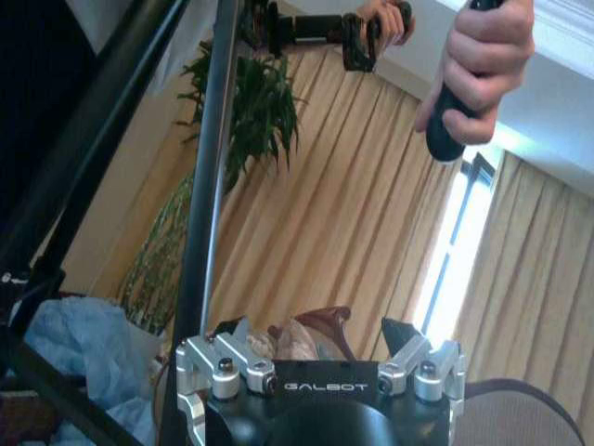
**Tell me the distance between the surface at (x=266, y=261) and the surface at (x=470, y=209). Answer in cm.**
173.0cm

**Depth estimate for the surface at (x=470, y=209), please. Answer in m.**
2.545m

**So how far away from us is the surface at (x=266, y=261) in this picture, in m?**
2.277m

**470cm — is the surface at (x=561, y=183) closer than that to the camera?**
Yes

